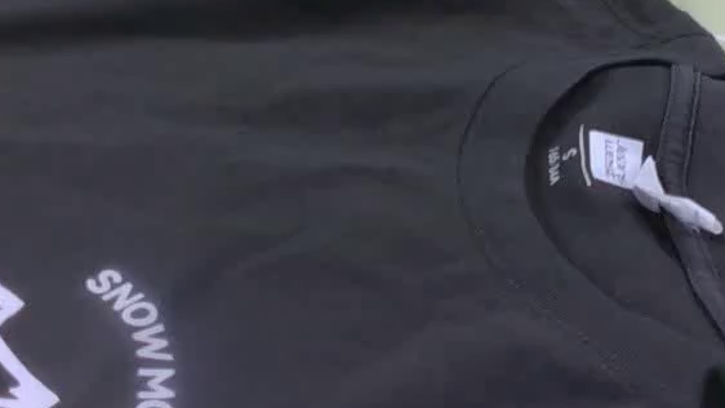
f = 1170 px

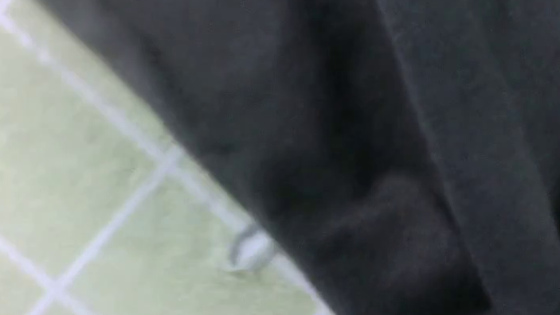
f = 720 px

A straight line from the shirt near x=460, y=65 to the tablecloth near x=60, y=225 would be 3.7 in long.
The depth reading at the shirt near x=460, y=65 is 5.8 in.
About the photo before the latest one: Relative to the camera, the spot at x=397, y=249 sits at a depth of 13.7 in.
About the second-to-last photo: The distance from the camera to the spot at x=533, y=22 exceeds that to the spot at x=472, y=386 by 5.8 in.
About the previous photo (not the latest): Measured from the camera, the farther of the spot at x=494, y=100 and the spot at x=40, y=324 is the spot at x=494, y=100.
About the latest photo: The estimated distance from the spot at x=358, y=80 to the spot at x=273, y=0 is 1.0 in.
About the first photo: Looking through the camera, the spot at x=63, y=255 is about 13.0 in away.
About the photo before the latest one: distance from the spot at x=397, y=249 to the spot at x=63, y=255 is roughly 3.7 in
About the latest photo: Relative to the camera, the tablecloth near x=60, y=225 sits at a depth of 6.5 in.
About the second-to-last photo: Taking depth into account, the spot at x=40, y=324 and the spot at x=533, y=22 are 9.2 in apart.
